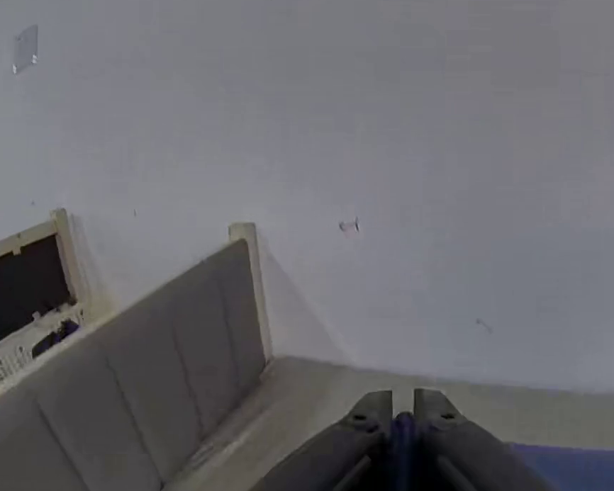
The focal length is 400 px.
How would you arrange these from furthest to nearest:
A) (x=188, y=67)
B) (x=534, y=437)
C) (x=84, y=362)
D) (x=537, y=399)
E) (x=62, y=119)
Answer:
(x=62, y=119)
(x=188, y=67)
(x=537, y=399)
(x=534, y=437)
(x=84, y=362)

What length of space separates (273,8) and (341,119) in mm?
313

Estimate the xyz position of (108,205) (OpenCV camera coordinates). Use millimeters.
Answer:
(-682, -125, 1287)

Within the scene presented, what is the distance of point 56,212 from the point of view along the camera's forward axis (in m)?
1.379

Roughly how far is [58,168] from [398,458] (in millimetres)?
1629

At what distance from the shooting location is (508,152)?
72.5 centimetres

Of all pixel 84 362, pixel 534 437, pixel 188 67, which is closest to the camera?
pixel 84 362

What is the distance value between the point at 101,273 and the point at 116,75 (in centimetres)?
72.5

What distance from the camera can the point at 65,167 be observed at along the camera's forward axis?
4.376 feet

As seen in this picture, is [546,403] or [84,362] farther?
[546,403]

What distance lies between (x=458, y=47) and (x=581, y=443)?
88.9cm

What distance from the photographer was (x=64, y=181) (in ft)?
4.460

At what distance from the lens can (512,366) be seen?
879 millimetres

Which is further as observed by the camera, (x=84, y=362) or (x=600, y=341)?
(x=600, y=341)

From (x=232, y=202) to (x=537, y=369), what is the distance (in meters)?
0.888

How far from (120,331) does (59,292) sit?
3.305 feet

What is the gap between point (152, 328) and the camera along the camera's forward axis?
0.730 metres

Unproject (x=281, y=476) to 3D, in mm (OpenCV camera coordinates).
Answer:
(-7, 47, 75)

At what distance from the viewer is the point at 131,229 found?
127.2 centimetres

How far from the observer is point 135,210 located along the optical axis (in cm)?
123.2

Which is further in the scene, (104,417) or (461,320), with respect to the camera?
(461,320)

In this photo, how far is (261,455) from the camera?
2.633 feet

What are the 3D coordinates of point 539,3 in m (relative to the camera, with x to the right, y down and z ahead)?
(0.423, -0.475, 0.590)
